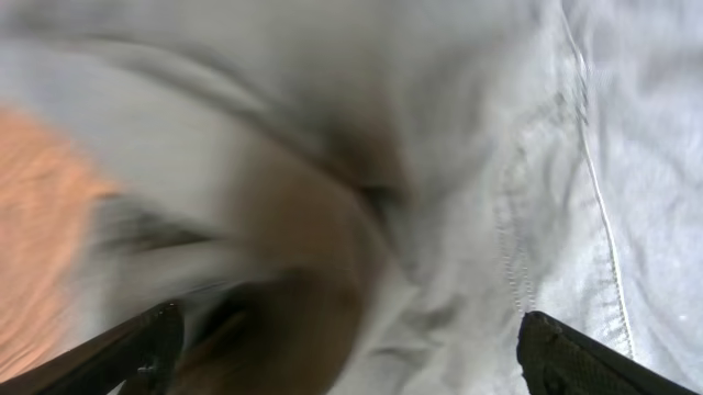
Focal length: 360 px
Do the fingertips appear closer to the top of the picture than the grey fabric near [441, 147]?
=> no
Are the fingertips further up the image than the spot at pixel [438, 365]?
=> yes
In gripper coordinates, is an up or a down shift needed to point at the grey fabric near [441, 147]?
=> up
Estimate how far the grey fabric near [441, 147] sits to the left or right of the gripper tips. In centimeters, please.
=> 3.9 cm to the right
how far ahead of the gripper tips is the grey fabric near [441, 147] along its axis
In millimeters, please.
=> 80 mm
